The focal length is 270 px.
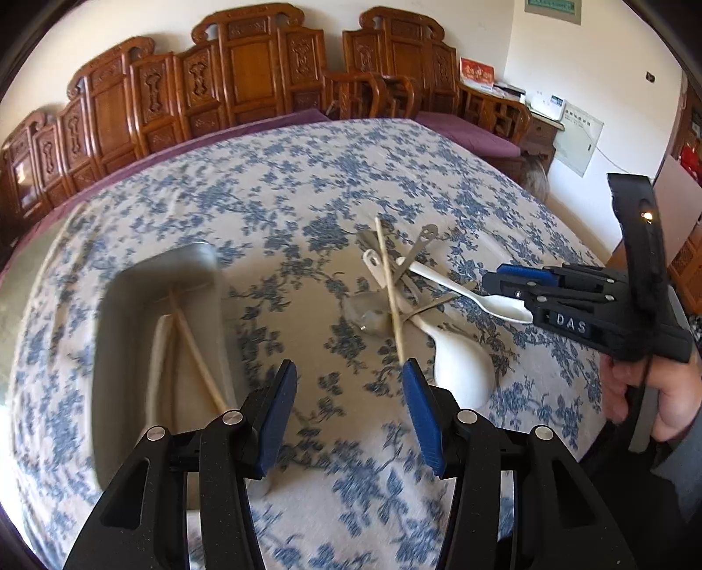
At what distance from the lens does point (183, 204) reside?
0.341 m

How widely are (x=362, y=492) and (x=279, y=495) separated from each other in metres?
0.055

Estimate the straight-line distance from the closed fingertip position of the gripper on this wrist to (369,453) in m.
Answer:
0.078

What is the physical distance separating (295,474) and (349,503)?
0.041 m

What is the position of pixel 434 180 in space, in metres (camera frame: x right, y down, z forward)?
(0.138, -0.194, 0.399)

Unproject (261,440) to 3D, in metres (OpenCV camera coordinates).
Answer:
(-0.027, 0.043, 0.070)

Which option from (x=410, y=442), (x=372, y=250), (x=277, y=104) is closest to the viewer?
(x=410, y=442)

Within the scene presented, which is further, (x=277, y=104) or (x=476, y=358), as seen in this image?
(x=277, y=104)

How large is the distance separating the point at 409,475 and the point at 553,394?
0.498 feet

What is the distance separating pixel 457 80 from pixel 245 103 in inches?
47.18

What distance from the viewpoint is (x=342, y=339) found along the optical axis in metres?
0.217

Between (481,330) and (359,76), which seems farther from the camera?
(359,76)

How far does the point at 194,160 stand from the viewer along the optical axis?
0.456 metres

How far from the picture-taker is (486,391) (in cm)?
17.8

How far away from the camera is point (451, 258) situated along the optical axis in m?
0.282

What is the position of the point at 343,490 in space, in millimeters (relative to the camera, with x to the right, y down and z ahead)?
(-5, 126, 145)

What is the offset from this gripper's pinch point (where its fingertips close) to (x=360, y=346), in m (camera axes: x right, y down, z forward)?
(0.008, 0.003, 0.083)

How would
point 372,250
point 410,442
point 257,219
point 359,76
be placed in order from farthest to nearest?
point 359,76 > point 257,219 > point 372,250 > point 410,442

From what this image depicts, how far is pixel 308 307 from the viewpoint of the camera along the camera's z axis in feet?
0.769

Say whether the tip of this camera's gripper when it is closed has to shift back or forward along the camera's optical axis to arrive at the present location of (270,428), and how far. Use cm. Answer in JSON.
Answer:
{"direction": "back", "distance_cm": 5.2}

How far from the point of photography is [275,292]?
244mm

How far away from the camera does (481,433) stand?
6.6cm

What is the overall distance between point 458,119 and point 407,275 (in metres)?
1.367

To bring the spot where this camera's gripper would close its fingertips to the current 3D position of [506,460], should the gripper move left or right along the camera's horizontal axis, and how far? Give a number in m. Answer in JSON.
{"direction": "right", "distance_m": 0.048}

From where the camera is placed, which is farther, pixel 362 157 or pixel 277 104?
pixel 277 104

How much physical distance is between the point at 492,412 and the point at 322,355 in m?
0.144

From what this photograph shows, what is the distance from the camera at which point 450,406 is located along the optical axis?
0.085m
